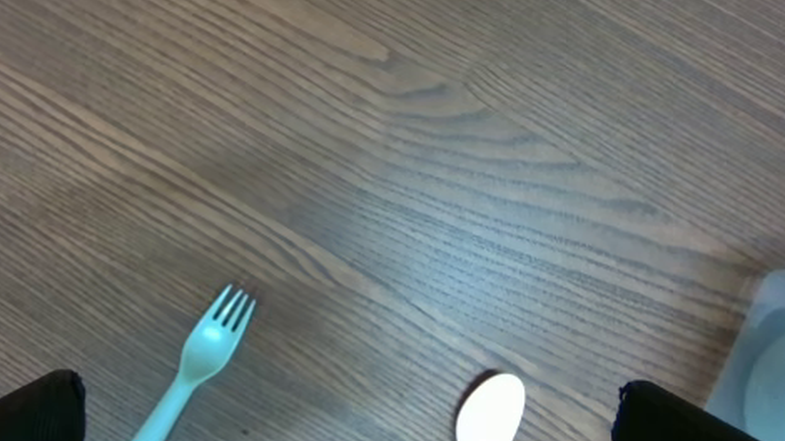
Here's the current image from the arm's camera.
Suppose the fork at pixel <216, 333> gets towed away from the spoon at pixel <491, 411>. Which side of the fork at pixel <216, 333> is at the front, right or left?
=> left
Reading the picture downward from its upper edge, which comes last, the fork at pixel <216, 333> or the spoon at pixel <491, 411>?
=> the spoon
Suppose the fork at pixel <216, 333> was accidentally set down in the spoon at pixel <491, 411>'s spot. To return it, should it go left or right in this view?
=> left
